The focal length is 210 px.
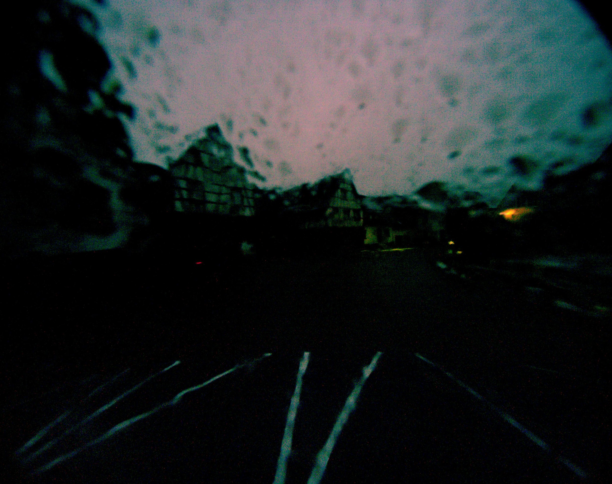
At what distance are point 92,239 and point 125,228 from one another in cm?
377

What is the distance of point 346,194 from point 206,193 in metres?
14.5

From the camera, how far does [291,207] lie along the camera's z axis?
27029 mm

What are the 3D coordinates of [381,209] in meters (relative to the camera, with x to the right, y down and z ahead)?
(12.18, -5.75, 35.42)

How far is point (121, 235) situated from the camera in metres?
9.25

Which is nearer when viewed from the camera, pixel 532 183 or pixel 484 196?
pixel 532 183

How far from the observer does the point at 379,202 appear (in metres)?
38.6

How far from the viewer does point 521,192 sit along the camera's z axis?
19478mm

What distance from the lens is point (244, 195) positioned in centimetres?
1896

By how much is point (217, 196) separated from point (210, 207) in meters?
1.15

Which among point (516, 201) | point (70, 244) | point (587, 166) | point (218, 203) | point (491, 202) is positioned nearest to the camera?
point (70, 244)

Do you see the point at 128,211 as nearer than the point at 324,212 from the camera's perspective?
Yes

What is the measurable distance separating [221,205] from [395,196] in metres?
42.0

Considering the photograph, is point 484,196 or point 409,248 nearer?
point 409,248

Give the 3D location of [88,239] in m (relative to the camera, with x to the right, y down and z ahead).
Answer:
(-6.92, -0.14, 6.82)

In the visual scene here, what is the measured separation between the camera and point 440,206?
41.3m

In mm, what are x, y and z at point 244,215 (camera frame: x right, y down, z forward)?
(-5493, -2511, 18964)

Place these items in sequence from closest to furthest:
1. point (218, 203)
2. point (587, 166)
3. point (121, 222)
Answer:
1. point (121, 222)
2. point (218, 203)
3. point (587, 166)

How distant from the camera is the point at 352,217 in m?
24.9

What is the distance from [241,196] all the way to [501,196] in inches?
968

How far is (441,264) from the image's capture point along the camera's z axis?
44.2ft

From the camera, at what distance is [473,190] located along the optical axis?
45.6 metres

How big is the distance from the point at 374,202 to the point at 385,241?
7282 mm
